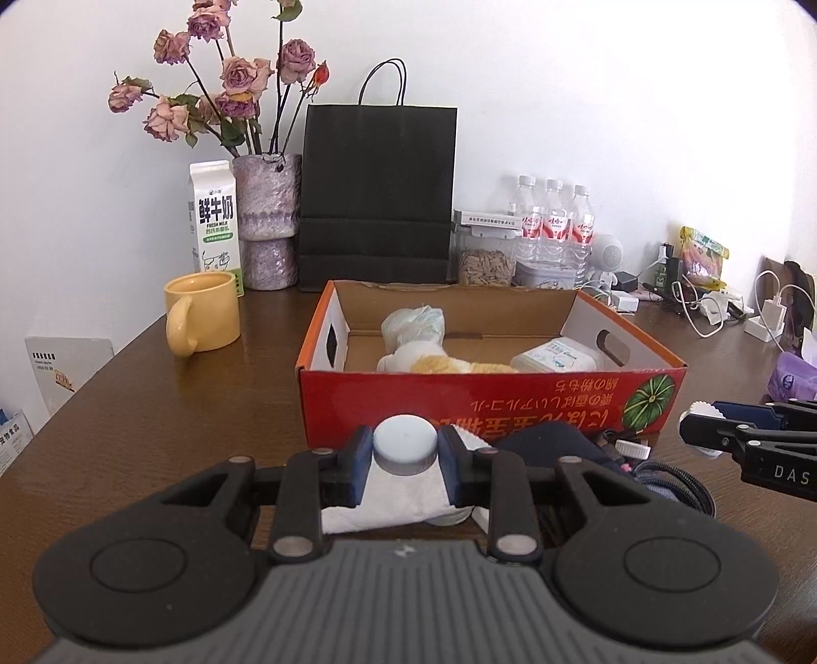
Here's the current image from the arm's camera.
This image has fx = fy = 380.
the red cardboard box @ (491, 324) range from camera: 49.1 cm.
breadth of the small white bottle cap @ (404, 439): 2.1 cm.
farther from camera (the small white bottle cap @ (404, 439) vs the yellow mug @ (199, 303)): The yellow mug.
